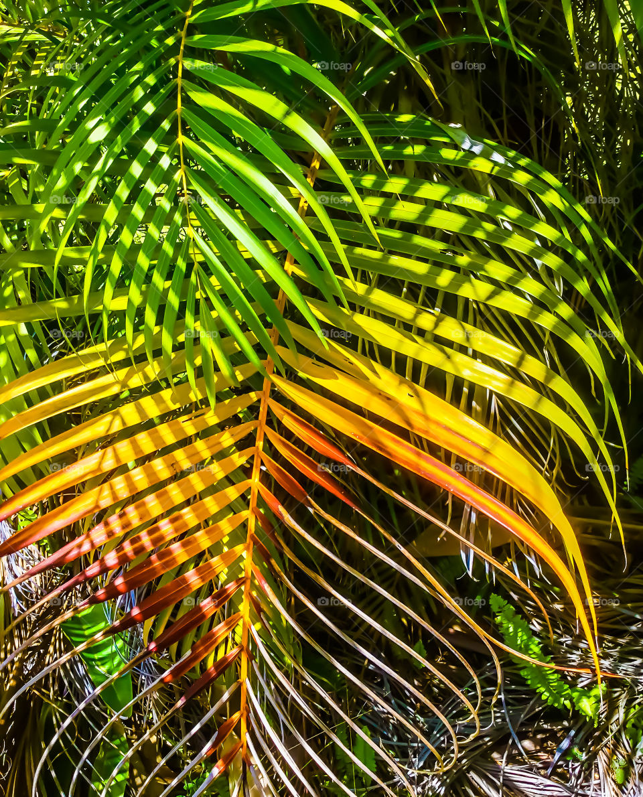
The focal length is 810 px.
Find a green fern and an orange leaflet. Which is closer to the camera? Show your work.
Green fern: at (538, 674), depth ≈ 111.2 cm
Orange leaflet: at (437, 478), depth ≈ 72.9 cm
Comparison: 72.9 < 111.2
Answer: orange leaflet
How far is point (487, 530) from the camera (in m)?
1.124
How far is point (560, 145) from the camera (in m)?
1.087
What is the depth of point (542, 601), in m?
1.210
